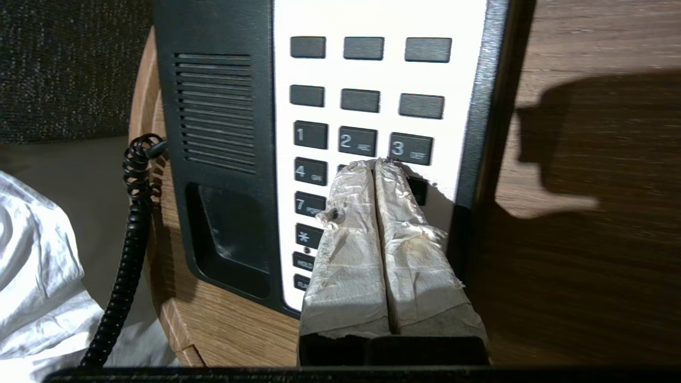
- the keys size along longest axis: 0.015 meters
